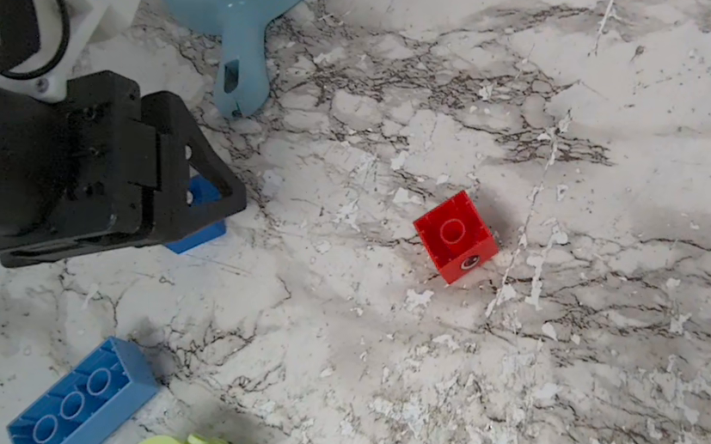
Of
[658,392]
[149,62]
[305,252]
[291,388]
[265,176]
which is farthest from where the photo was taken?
[149,62]

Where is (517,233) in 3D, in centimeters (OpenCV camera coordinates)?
(8.8, 0.6, 30.2)

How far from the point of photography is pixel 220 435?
1.069ft

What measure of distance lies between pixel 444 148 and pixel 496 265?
7.8 cm

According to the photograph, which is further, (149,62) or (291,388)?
(149,62)

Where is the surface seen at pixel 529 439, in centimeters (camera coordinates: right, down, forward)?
(8.1, 9.5, 25.9)

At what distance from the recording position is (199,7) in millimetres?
442

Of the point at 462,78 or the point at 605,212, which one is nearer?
the point at 605,212

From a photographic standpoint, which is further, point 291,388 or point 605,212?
point 291,388

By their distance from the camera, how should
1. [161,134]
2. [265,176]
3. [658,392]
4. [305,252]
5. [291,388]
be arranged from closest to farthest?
[658,392], [161,134], [291,388], [305,252], [265,176]

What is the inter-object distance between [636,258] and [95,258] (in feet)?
1.066

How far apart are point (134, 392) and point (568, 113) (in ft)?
0.889

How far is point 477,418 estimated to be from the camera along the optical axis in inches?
10.74

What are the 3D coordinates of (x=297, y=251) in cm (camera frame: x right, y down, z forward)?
(-2.9, 1.6, 35.3)

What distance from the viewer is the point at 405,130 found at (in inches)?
14.10

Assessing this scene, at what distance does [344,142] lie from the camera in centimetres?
37.2

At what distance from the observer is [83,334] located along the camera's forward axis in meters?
0.389

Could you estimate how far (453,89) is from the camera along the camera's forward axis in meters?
0.357

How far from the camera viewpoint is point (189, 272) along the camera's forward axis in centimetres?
37.7

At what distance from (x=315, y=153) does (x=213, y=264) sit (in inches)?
3.35

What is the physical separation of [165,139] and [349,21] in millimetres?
182

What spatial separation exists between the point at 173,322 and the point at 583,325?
9.13 inches

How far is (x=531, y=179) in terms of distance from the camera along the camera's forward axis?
1.020ft
